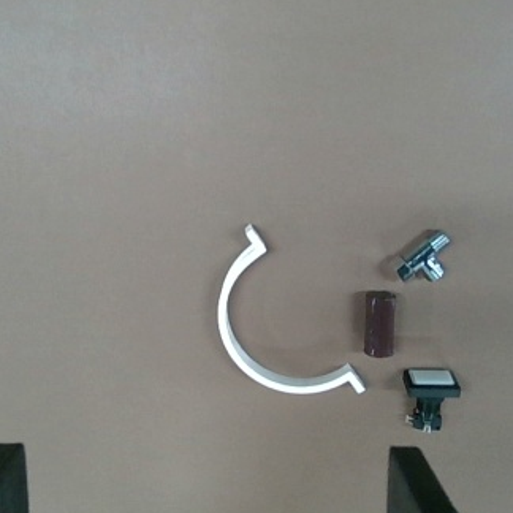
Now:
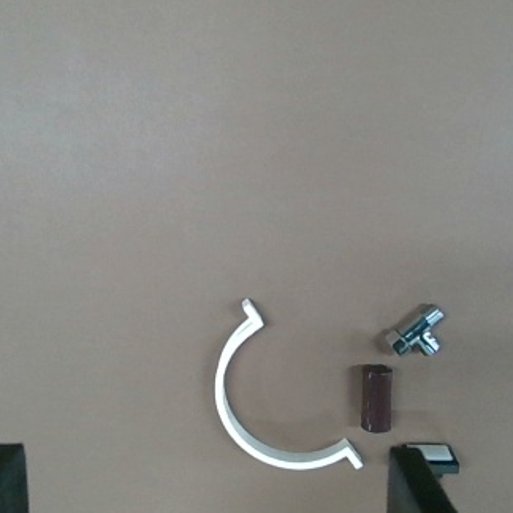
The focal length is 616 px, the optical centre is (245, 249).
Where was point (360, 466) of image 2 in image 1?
[362, 390]
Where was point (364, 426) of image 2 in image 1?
[367, 351]
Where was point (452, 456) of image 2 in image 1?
[453, 381]
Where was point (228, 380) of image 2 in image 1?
[231, 306]
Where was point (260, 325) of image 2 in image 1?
[263, 251]
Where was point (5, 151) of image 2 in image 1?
[1, 74]
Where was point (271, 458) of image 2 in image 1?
[274, 382]
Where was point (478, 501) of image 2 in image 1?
[479, 425]
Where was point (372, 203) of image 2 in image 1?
[378, 126]
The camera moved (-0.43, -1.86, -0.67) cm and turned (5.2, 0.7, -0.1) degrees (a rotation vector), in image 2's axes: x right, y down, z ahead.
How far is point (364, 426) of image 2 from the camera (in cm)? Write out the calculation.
Same point in image 1: (367, 351)
Lens distortion: small
Without the rotation = (367, 351) rotated by (-5.2, -0.7, 0.1) degrees = (361, 409)
Disparity in y = 409 - 426 = -17 px
Pixels from centre = 409 - 249 = 160 px
Depth = (focal length * move down - pixels from centre * move ahead) / disparity = (616 * (-1.86) - 160 * (-0.67)) / (-17) = (-1145.76 - (-107.2)) / (-17) = -1038.56 / (-17) = 61.1 cm
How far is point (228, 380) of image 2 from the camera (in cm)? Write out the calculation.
Same point in image 1: (231, 306)
Lens distortion: small
Without the rotation = (231, 306) rotated by (-5.2, -0.7, 0.1) degrees = (223, 363)
Disparity in y = 363 - 380 = -17 px
Pixels from centre = 363 - 249 = 114 px
Depth = (focal length * move down - pixels from centre * move ahead) / disparity = (616 * (-1.86) - 114 * (-0.67)) / (-17) = (-1145.76 - (-76.38)) / (-17) = -1069.38 / (-17) = 62.9 cm
